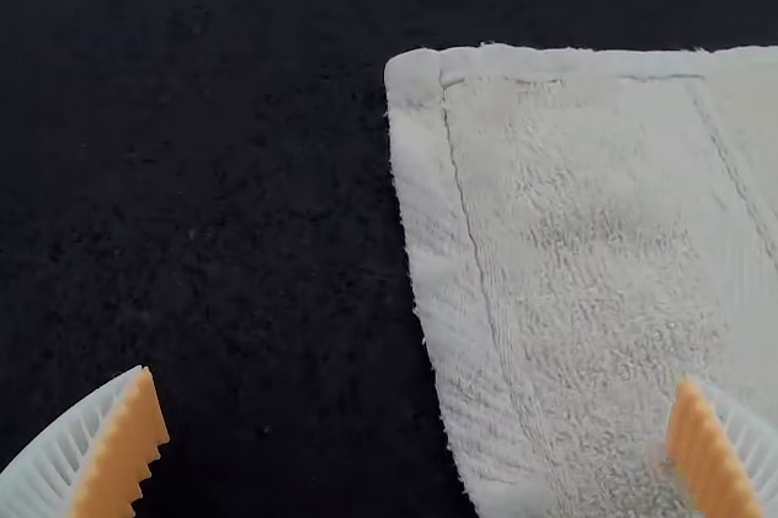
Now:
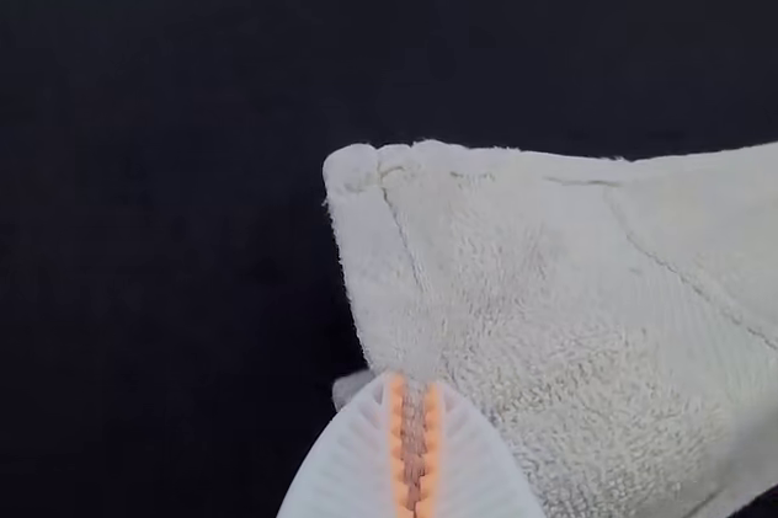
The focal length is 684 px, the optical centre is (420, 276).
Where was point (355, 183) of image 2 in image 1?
moved
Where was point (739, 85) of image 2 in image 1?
out of view
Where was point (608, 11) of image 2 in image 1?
out of view
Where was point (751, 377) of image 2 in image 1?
out of view
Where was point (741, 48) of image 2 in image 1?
out of view
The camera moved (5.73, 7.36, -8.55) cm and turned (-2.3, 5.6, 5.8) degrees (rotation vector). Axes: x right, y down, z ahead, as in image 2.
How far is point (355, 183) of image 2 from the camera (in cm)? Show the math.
Same point in image 1: it moved, so can't triangulate
Depth ≈ 15.1 cm
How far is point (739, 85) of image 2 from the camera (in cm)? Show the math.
Same point in image 1: out of view, so can't triangulate
Depth ≈ 24.1 cm
